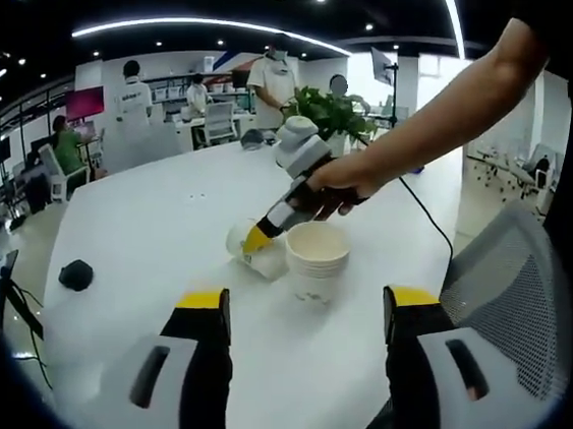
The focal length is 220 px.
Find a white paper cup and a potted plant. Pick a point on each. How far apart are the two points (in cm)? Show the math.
White paper cup: pixel (317, 245), depth ~ 24.6 cm
Potted plant: pixel (331, 112), depth ~ 80.5 cm
Difference across the image ~ 37.6 cm
Depth difference = 80.5 - 24.6 = 55.9 cm
Straight-line distance = sqrt(difference across the image**2 + depth difference**2) = sqrt(37.6**2 + 55.9**2) = 67.4 cm
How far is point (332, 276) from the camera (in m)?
0.217
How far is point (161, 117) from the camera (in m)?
2.364
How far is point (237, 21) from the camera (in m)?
2.980
